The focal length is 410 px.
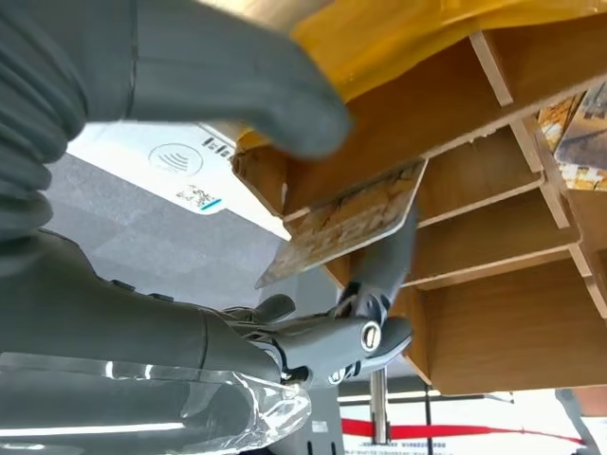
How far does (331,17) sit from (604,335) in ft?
0.59

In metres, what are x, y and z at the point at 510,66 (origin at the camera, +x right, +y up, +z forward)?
(0.064, 0.049, 0.122)

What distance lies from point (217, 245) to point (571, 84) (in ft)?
7.52

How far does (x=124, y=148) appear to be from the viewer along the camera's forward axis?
0.22 m

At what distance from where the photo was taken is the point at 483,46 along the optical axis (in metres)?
0.11

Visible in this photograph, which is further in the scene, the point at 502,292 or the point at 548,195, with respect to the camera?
the point at 502,292

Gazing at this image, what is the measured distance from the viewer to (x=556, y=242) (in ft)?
0.45

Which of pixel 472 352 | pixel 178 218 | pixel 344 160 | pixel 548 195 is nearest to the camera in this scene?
pixel 548 195

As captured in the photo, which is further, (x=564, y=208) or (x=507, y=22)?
(x=564, y=208)

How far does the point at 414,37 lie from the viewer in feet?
0.39

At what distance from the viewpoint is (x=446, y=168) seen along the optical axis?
15.4 cm

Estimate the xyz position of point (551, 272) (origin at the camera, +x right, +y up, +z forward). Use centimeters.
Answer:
(12.8, -2.3, 20.2)

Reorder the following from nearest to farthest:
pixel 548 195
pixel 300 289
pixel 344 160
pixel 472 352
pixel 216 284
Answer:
pixel 548 195 < pixel 344 160 < pixel 472 352 < pixel 300 289 < pixel 216 284

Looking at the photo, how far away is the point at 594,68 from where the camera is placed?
0.10m

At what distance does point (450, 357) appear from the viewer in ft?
0.73

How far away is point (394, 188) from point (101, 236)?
2.50 meters

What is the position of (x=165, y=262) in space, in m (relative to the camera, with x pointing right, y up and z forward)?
(-0.857, -0.217, 2.600)

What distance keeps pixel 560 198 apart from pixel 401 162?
0.06 metres

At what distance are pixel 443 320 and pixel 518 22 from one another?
0.17m

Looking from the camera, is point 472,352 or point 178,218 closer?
point 472,352

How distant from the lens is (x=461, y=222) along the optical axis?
0.17m

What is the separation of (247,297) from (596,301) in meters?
2.99

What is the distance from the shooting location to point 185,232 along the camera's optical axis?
223.4 centimetres
